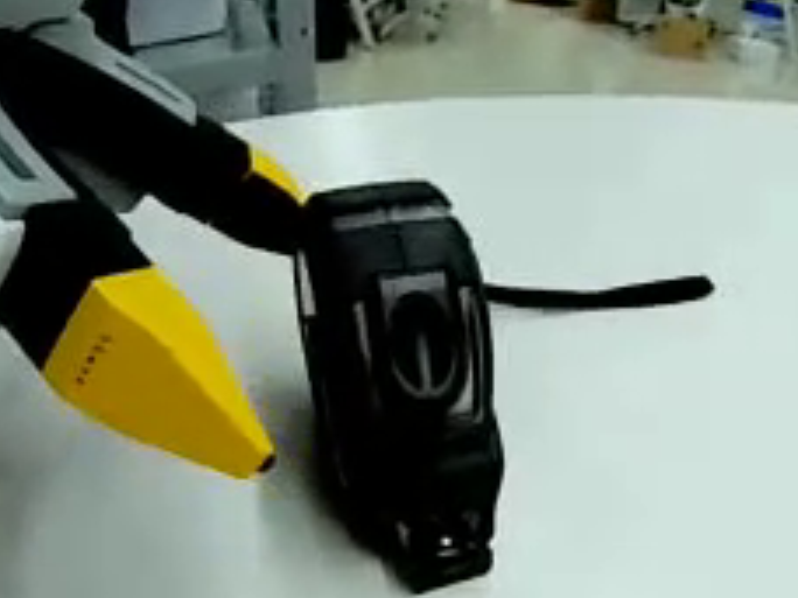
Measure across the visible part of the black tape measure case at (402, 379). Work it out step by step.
Physical size ≈ 11.5 cm
Edge pixels: (376, 188), (431, 586)
Size in the image = sqrt((431 - 376)^2 + (586 - 188)^2) = 402 px
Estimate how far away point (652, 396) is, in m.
0.28
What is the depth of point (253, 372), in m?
0.28
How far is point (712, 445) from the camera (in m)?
0.26
